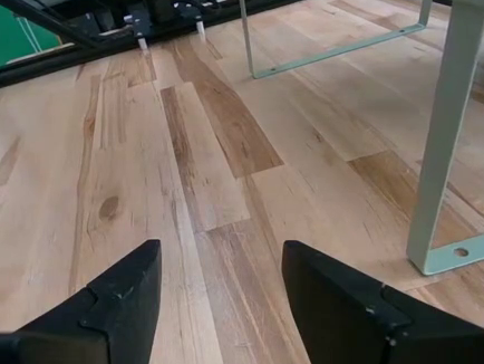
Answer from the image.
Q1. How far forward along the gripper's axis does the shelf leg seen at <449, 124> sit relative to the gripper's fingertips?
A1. 5.1 cm.

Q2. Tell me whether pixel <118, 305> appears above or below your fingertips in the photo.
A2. Below.

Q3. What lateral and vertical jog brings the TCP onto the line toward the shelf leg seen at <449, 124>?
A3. 9.3 cm right, 3.1 cm up.

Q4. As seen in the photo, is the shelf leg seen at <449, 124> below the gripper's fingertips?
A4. No.

